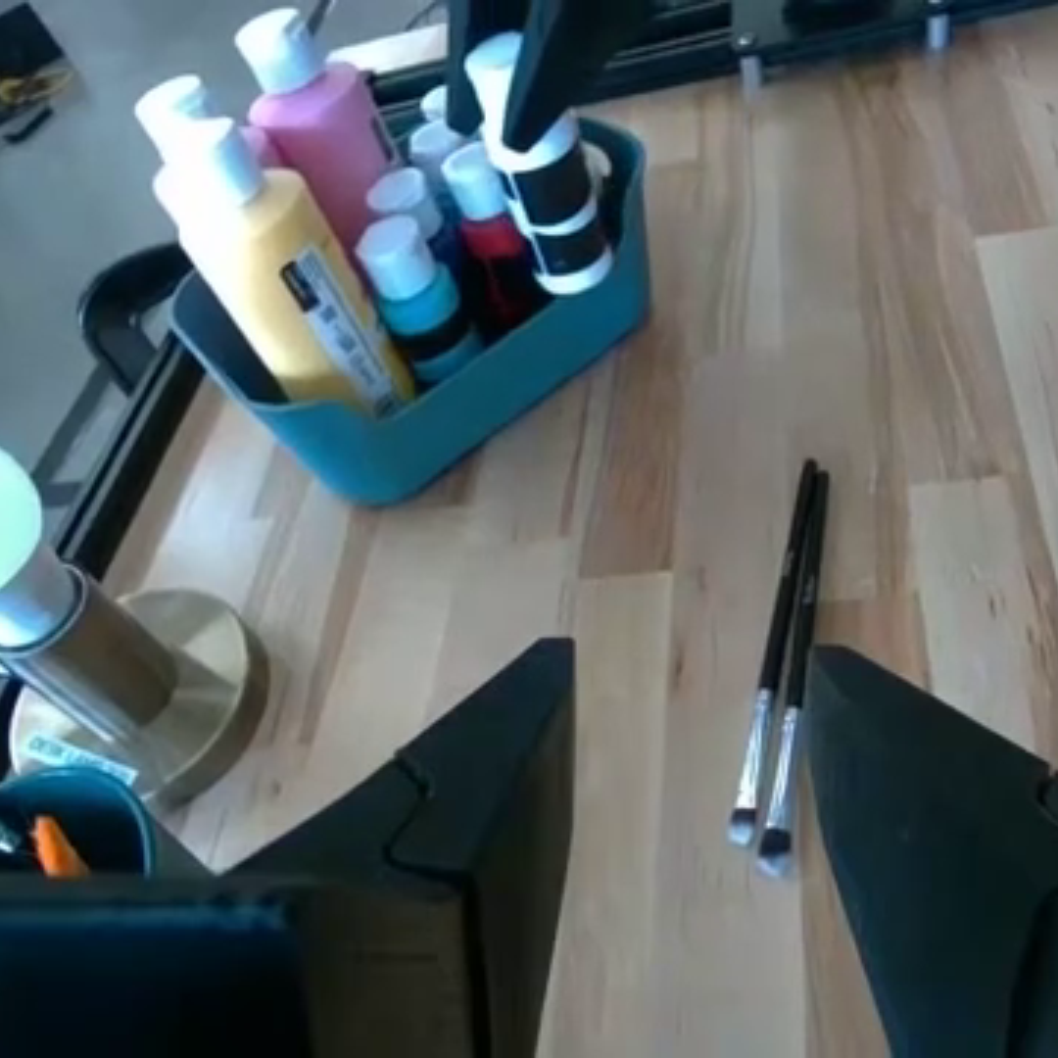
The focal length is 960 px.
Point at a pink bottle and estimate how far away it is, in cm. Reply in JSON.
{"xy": [312, 113], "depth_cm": 37.5}
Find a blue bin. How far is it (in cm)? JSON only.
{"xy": [371, 456], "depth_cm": 39.1}
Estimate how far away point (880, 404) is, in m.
0.388
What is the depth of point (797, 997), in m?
0.261
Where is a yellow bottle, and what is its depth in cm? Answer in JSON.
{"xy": [260, 245], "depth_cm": 33.3}
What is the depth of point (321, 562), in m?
0.416
